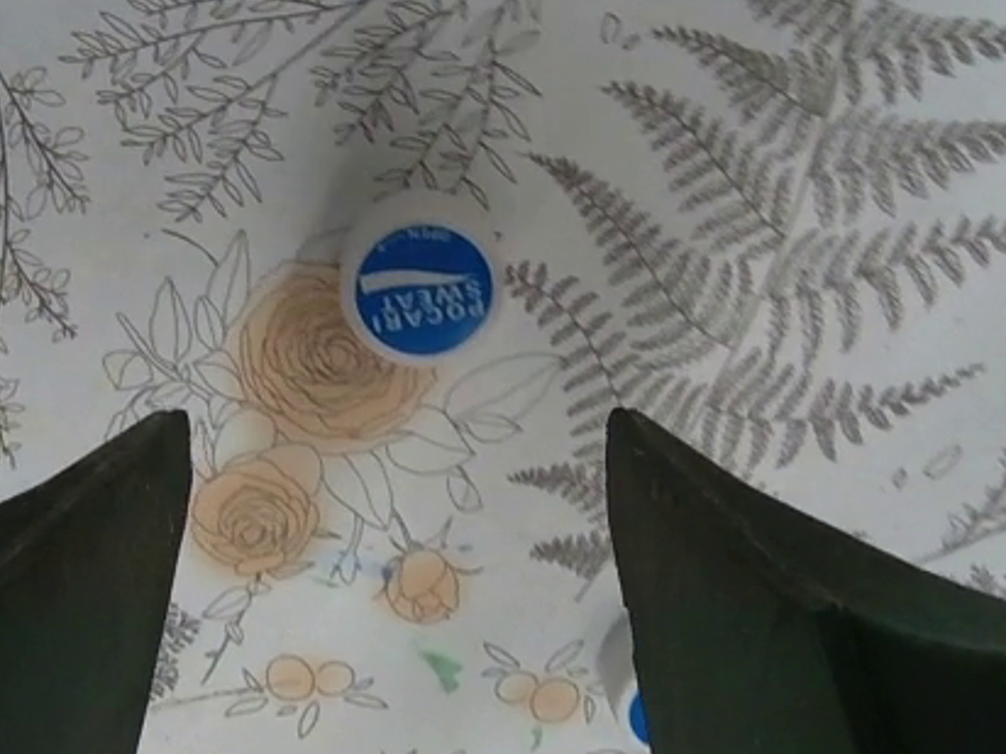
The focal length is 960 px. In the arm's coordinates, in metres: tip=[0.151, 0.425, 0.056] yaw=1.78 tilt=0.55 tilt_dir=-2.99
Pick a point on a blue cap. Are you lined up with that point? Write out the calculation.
Blue cap: at (428, 284)
Spot straight below the gripper: (391, 367)
Gap right in the picture ≈ 0.006 m
Gap up in the picture ≈ 0.016 m
Picture right, in the arm's axes = (cos(yaw), sin(yaw)) = (cos(1.78), sin(1.78)) = (-0.208, 0.978)
Picture up, in the arm's axes = (-sin(yaw), cos(yaw)) = (-0.978, -0.208)
Move = gap right × picture right + gap up × picture up = 0.006 × (-0.208, 0.978) + 0.016 × (-0.978, -0.208) = (-0.017, 0.003) m
Target = tip + move = (0.151, 0.425) + (-0.017, 0.003) = (0.134, 0.428) m
Distance to move = √((-0.017)² + 0.003²) = 0.017 m
Lined up (within 0.02 m)? 0.017 < 0.02, so yes
